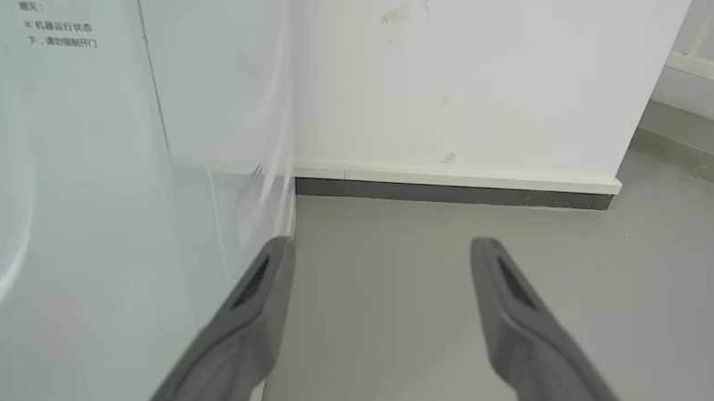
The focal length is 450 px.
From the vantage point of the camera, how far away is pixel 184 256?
278 mm

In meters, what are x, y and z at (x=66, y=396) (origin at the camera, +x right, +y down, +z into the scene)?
(-0.242, 0.163, 0.362)

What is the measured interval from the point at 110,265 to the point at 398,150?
27.38 inches

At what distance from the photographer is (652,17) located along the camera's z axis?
2.517 ft

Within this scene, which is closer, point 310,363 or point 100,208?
point 100,208

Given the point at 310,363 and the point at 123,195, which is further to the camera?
the point at 310,363

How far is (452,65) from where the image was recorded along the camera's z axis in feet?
2.70

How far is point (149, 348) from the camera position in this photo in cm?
32.6

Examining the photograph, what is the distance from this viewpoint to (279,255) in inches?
4.09

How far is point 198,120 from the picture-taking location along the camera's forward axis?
284 mm

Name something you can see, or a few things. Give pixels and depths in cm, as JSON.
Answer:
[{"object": "grey floor", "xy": [703, 310], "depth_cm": 71.9}]

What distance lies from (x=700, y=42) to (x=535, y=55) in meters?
0.82

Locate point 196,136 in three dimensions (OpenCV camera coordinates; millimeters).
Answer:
(-99, -40, 282)

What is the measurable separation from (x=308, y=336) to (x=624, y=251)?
25.24 inches

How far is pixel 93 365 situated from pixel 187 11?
270 millimetres

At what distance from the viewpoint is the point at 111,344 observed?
323mm

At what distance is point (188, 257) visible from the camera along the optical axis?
0.28m

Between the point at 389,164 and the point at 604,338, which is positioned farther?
the point at 389,164
